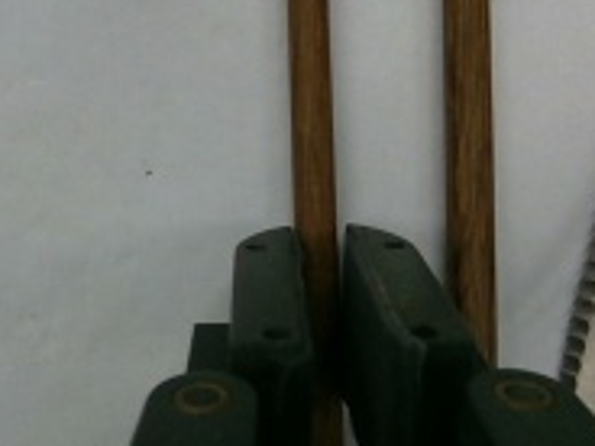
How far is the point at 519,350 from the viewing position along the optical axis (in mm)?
112

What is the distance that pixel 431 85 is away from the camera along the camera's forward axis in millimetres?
110

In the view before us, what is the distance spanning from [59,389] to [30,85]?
48 mm

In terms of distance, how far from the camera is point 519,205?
0.11 metres

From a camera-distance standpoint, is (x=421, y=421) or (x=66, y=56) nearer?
(x=421, y=421)

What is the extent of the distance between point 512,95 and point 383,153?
2.2 cm

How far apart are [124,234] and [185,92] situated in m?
0.02

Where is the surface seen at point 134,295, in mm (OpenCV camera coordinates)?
(-26, 11, 109)

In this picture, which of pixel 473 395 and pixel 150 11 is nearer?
pixel 473 395

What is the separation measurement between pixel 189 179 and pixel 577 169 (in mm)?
60

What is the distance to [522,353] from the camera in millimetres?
112

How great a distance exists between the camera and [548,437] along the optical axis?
6.4 centimetres

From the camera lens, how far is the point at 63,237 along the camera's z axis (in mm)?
108

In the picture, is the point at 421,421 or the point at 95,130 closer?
the point at 421,421

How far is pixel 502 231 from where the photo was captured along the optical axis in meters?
0.11

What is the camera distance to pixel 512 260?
0.11 meters

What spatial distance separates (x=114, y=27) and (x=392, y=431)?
0.07 meters

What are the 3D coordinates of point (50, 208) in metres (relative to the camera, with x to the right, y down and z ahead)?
(-0.039, -0.002, 0.107)

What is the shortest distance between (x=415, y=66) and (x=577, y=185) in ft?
0.10

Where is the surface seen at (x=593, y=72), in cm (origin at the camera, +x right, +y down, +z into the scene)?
(4.5, -2.3, 11.1)

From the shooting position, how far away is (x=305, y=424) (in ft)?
0.24
